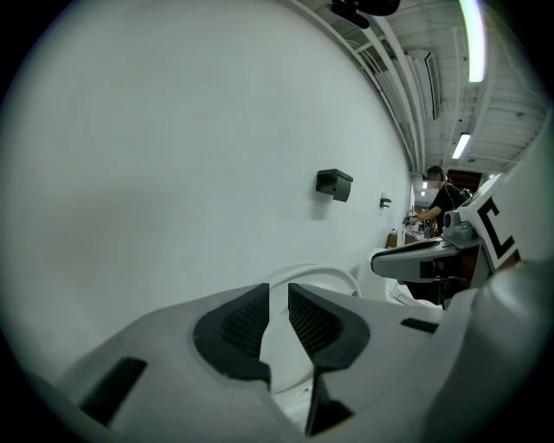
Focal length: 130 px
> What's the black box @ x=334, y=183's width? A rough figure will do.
~5 inches
